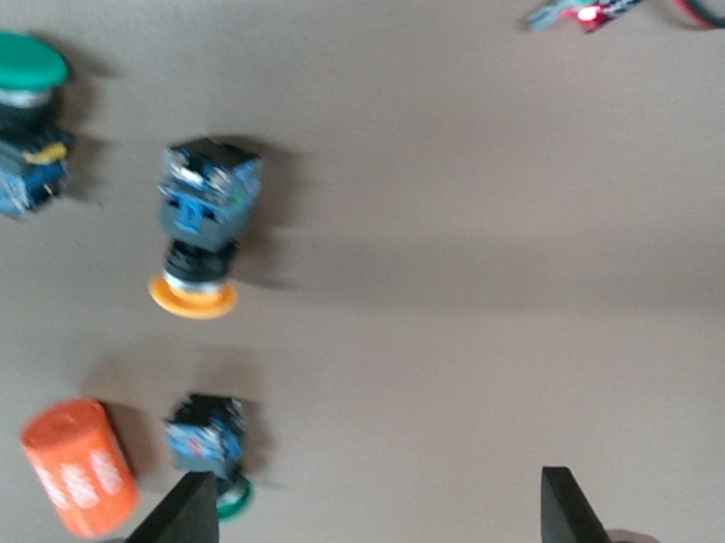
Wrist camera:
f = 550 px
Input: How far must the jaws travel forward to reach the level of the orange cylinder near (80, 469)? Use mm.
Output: 171 mm
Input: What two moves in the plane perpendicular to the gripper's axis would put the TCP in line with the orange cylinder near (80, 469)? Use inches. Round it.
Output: 8 in left / 3 in down
